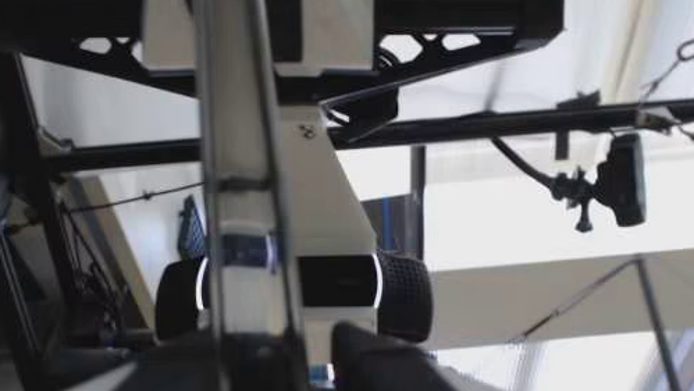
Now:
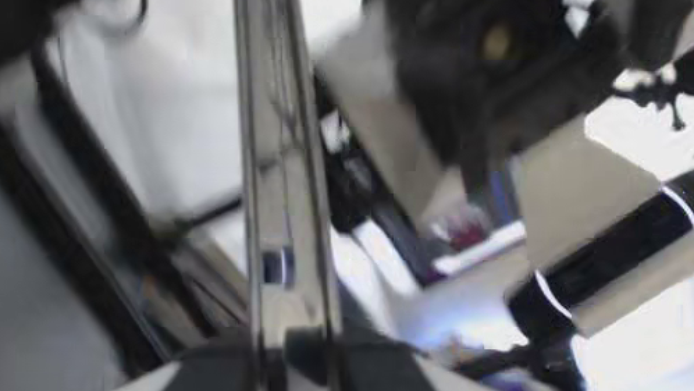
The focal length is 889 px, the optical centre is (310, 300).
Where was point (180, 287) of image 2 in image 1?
[49, 215]
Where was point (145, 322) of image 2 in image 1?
[3, 241]
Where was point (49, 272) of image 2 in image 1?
out of view
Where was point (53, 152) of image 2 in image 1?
out of view
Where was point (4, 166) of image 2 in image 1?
out of view
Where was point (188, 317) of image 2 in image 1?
[48, 248]
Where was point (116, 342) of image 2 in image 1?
out of view
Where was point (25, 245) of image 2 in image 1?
out of view
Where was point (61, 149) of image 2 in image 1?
out of view
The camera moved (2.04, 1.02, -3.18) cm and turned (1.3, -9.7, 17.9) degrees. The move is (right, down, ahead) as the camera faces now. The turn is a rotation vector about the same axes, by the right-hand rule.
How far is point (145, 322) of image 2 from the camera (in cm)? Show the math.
Match in image 1: (3, 241)
Lens distortion: small
Without the rotation = (3, 241) rotated by (-1.3, 9.7, -17.9) degrees = (161, 333)
Disparity in x = 161 - 145 = 16 px
Pixels from centre = 161 - 310 = -149 px
Depth = (focal length * move right - pixels from centre * move ahead) / disparity = (889 * 2.04 - (-149) * (-3.18)) / 16 = (1813.56 - 473.82) / 16 = 1339.74 / 16 = 83.7 cm
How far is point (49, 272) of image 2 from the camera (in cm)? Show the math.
Match in image 1: out of view, so can't triangulate
Depth by eye ~ 73.1 cm
